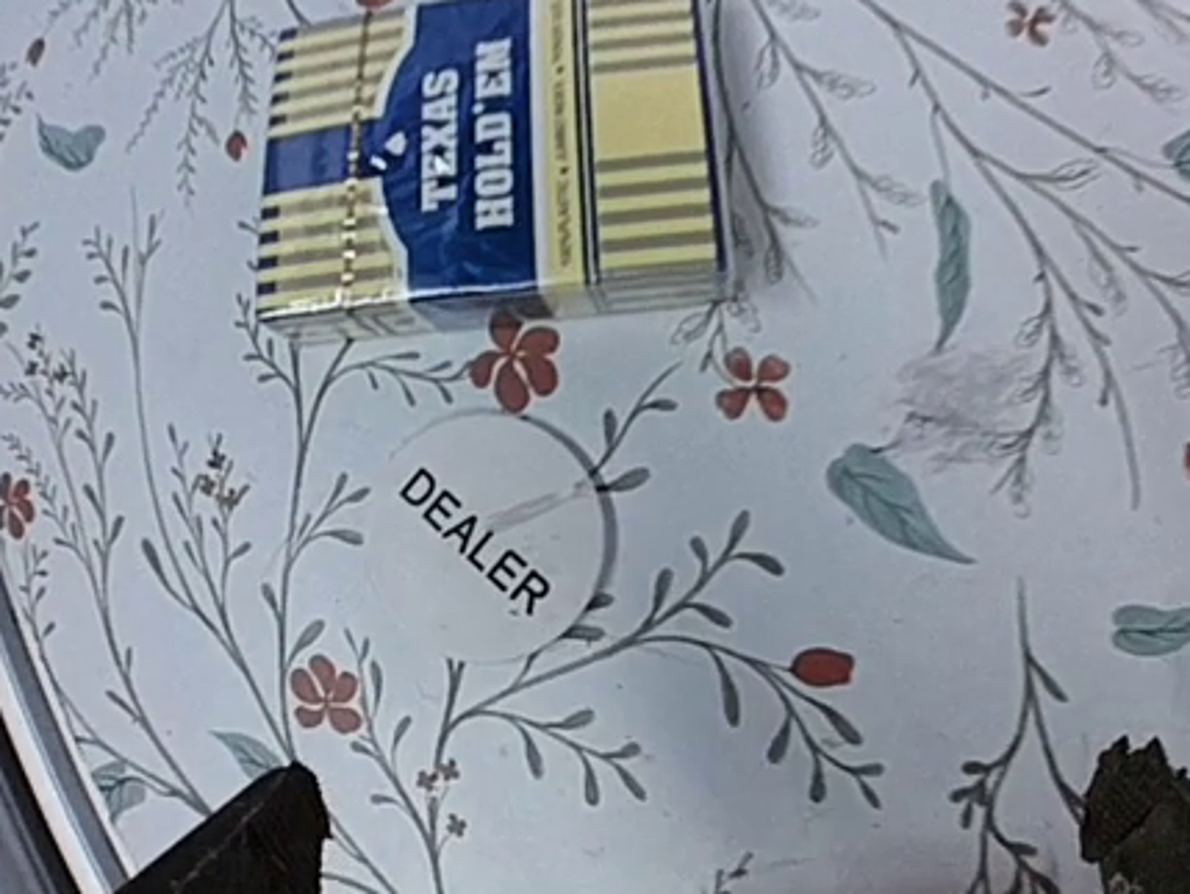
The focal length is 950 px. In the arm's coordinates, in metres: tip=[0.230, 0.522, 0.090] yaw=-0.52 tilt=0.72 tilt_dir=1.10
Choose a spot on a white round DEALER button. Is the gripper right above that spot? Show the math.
White round DEALER button: at (492, 520)
Where the gripper would land: (728, 737)
Offset right in the picture ≈ -0.042 m
Offset up in the picture ≈ 0.041 m
Picture right, in the arm's axes = (cos(yaw), sin(yaw)) = (cos(-0.52), sin(-0.52)) = (0.868, -0.497)
Picture up, in the arm's axes = (-sin(yaw), cos(yaw)) = (0.497, 0.868)
Move = offset right × picture right + offset up × picture up = -0.042 × (0.868, -0.497) + 0.041 × (0.497, 0.868) = (-0.016, 0.056) m
Target = tip + move = (0.230, 0.522) + (-0.016, 0.056) = (0.214, 0.578) m
Length of the move = √((-0.016)² + 0.056²) = 0.058 m
Lined up (within 0.02 m)? 0.058 ≥ 0.02, so no
